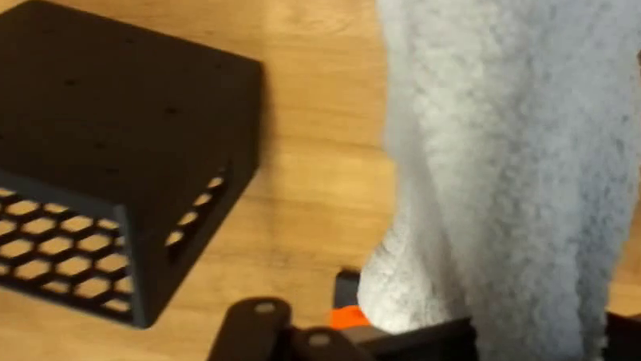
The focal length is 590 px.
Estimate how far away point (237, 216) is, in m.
0.401
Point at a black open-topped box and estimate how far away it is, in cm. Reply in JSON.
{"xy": [77, 118], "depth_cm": 25.9}
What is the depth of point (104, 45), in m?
0.306
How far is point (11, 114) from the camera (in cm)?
25.2
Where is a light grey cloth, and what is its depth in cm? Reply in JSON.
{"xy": [520, 2], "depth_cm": 11.0}
